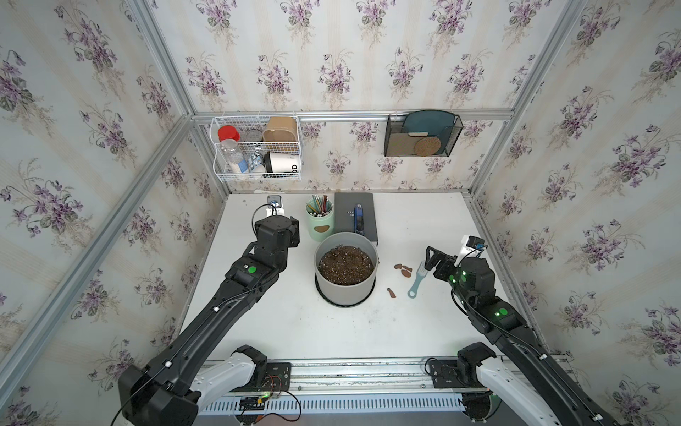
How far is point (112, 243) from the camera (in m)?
0.608
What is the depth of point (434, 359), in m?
0.745
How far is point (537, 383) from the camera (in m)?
0.475
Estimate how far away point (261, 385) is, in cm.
71.7
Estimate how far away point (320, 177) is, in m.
1.212
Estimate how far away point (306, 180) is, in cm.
121.8
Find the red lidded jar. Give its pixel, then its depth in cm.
(226, 132), 93.2 cm
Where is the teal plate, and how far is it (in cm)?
(437, 123), 95.0 cm
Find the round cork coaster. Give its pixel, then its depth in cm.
(425, 147), 99.2 cm
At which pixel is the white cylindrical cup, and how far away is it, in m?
(274, 163), 0.941 m
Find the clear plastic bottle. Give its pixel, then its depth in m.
(233, 159), 0.922 m
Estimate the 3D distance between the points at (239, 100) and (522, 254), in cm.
119.6
